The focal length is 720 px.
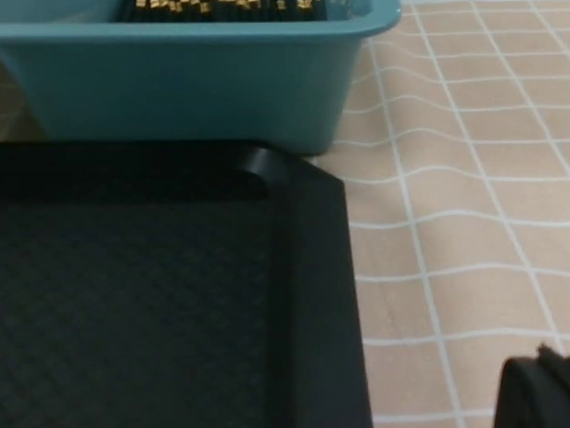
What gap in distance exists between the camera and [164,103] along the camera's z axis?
395 millimetres

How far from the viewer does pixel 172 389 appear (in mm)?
288

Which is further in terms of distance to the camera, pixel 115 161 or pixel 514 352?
pixel 115 161

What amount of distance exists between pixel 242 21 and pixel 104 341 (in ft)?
1.05

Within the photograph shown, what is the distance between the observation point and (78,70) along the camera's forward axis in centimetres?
37.4

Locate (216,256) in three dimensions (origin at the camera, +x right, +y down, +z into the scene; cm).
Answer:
(-3.4, 2.1, 35.3)

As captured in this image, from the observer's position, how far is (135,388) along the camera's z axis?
28.9cm

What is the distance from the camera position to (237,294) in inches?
13.03

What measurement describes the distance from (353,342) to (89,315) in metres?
0.12

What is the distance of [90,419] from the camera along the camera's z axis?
0.908ft

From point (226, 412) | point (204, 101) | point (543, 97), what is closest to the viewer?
point (226, 412)

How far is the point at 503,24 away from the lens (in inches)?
22.41

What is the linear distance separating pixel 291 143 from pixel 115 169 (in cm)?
10.2

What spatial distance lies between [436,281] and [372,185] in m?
0.08

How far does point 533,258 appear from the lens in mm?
350

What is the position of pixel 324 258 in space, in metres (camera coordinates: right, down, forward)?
(0.017, 0.019, 0.312)

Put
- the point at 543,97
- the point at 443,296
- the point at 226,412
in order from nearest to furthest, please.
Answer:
1. the point at 226,412
2. the point at 443,296
3. the point at 543,97

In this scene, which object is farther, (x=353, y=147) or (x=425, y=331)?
(x=353, y=147)

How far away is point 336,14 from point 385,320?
297 millimetres

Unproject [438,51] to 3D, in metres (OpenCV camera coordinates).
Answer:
(0.113, -0.120, 0.533)

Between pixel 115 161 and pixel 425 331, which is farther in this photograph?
pixel 115 161

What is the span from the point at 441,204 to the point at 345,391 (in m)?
0.16

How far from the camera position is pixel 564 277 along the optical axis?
13.37 inches
